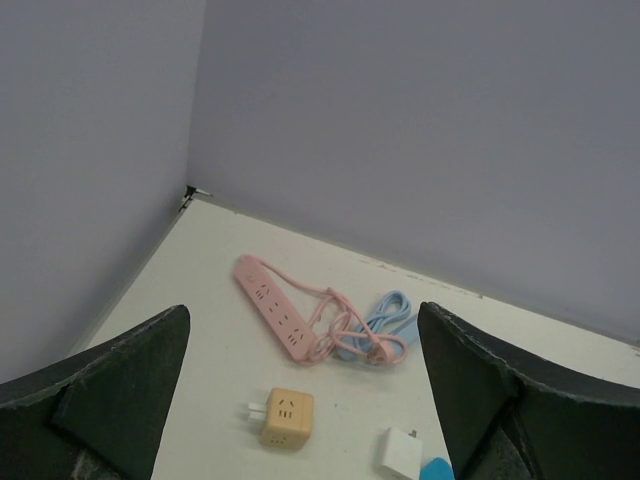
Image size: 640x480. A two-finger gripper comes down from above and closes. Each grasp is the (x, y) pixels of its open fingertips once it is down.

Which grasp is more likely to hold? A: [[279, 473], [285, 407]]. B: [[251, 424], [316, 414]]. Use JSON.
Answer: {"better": "B", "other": "finger_hits_object"}

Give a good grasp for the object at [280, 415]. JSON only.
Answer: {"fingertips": [[255, 414], [314, 426]]}

